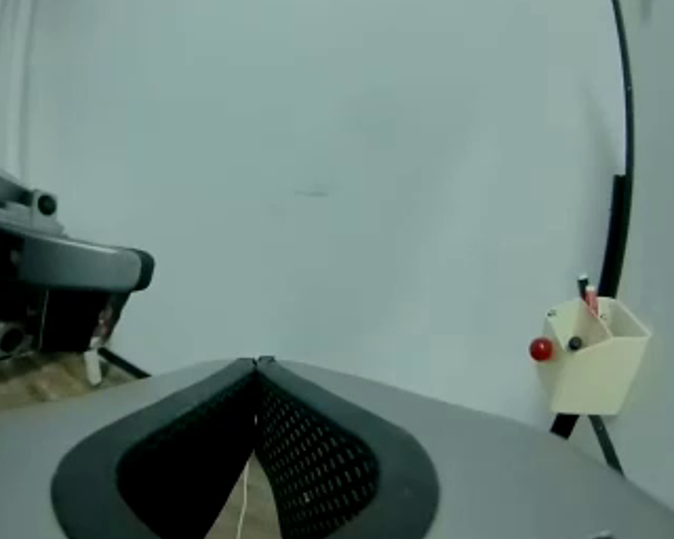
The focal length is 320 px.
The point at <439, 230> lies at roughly 0.87 m from the camera.
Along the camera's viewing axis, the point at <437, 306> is 0.93 m out.
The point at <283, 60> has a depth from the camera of 0.84 m.
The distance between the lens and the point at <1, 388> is 1.02 m.
